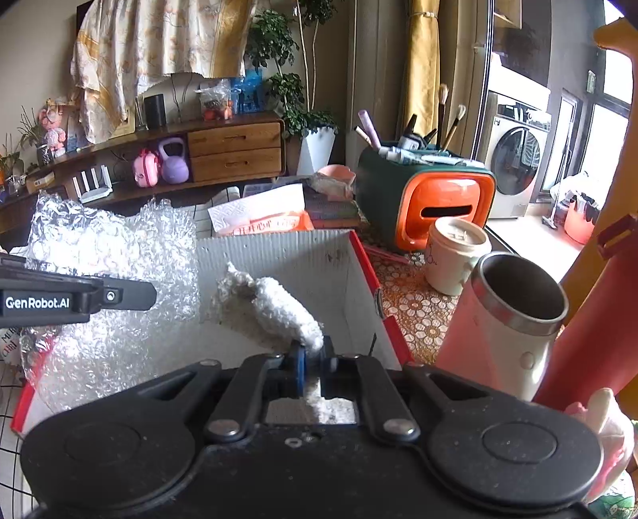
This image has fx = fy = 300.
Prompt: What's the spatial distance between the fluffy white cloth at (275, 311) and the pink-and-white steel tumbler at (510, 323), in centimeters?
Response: ~15.3 centimeters

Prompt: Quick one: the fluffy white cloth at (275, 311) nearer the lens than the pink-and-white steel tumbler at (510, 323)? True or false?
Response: true

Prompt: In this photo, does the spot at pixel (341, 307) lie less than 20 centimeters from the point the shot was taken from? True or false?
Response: false

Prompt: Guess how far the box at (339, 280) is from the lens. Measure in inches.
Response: ~12.3 inches

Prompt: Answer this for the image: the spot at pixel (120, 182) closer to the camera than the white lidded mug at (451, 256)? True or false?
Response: false

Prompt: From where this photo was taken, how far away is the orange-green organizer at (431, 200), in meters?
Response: ~0.371 meters

